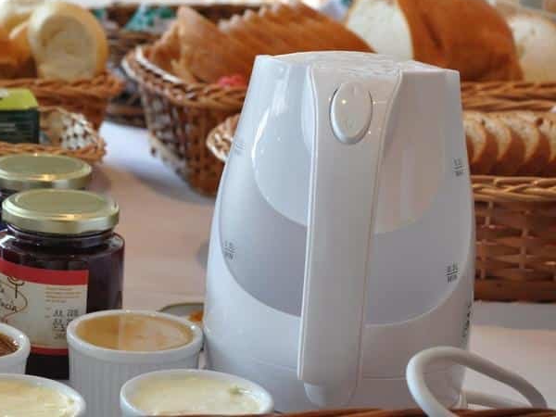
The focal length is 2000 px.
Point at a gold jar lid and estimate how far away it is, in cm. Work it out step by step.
Location: (59, 211)
Edges: (3, 209), (118, 214)
Size in pixels = √((118 - 3)² + (214 - 209)²) = 115 px
Real size ≈ 6.7 cm
Depth = focal length · real size / size in pixels = 2000 · 6.7 / 115 = 116.5 cm
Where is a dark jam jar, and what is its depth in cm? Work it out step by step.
Location: (55, 269)
Edges: (36, 373), (70, 189)
Size in pixels = √((70 - 36)² + (373 - 189)²) = 187 px
Real size ≈ 10.9 cm
Depth = focal length · real size / size in pixels = 2000 · 10.9 / 187 = 116.6 cm
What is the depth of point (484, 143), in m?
1.355
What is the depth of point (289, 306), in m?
1.091
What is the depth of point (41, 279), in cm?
116.0
